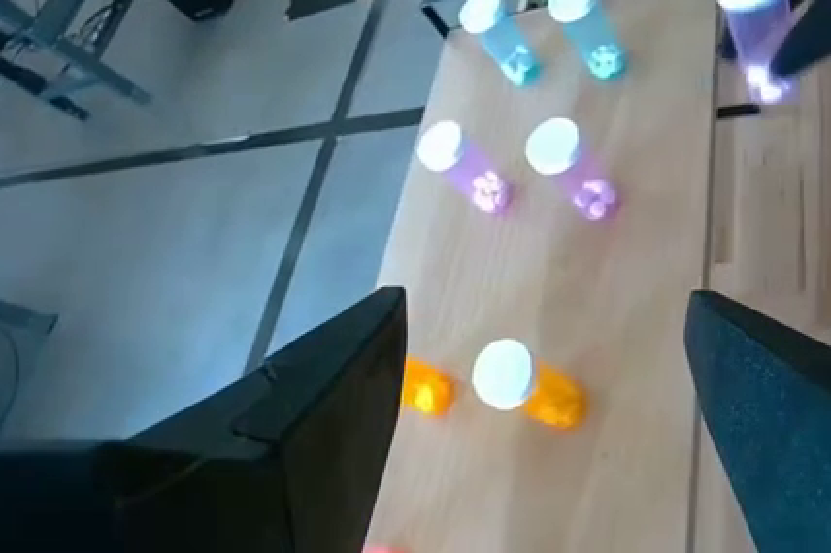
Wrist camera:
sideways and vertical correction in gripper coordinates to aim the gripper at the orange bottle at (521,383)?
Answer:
Move the gripper 3 millimeters left and 88 millimeters down.
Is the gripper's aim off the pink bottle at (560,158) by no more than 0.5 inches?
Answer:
no
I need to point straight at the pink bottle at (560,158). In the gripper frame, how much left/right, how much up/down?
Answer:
The in-plane displacement from the gripper axis to the pink bottle at (560,158) amounts to 16 millimeters right and 20 millimeters down.
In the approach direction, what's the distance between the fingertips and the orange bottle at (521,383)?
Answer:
That'd be 107 millimeters.
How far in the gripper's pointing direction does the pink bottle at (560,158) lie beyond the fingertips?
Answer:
Around 182 millimeters forward.
